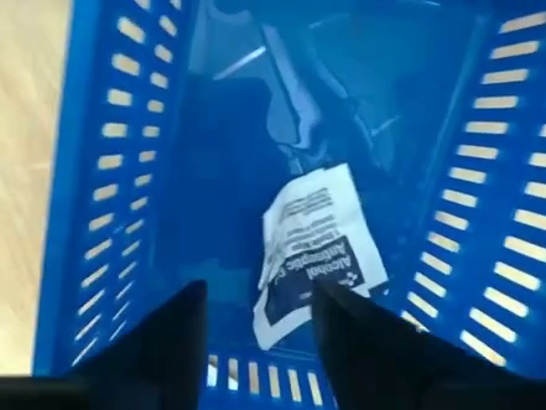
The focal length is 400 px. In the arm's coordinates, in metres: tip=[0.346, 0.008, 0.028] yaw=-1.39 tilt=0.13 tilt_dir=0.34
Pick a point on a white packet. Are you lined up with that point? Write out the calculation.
White packet: pixel (321, 247)
Going straight down, the gripper lands at: (251, 261)
Offset right in the picture ~ 0.022 m
Offset up in the picture ~ 0.006 m
Picture right, in the arm's axes = (cos(yaw), sin(yaw)) = (cos(-1.39), sin(-1.39)) = (0.180, -0.984)
Picture up, in the arm's axes = (-sin(yaw), cos(yaw)) = (0.984, 0.180)
Move = offset right * picture right + offset up * picture up = 0.022 * (0.180, -0.984) + 0.006 * (0.984, 0.180) = (0.010, -0.021) m
Goal = tip + move = (0.346, 0.008) + (0.010, -0.021) = (0.356, -0.013) m
Distance to move = sqrt(0.010**2 + (-0.021)**2) = 0.023 m
Lined up (within 0.02 m)? 0.023 >= 0.02, so no
